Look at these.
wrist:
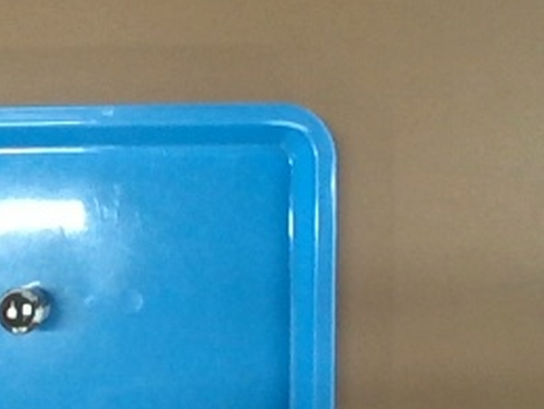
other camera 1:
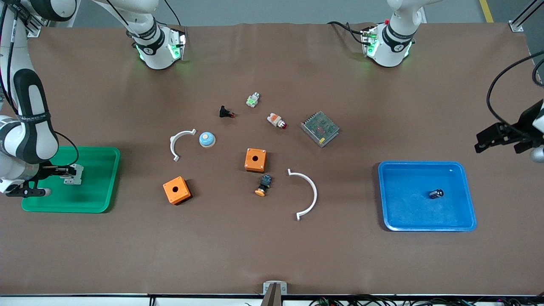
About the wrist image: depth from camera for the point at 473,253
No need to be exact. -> Approximately 61 centimetres.
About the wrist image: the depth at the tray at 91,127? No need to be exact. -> Approximately 55 centimetres.
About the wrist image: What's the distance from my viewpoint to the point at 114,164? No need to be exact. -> Approximately 57 centimetres.
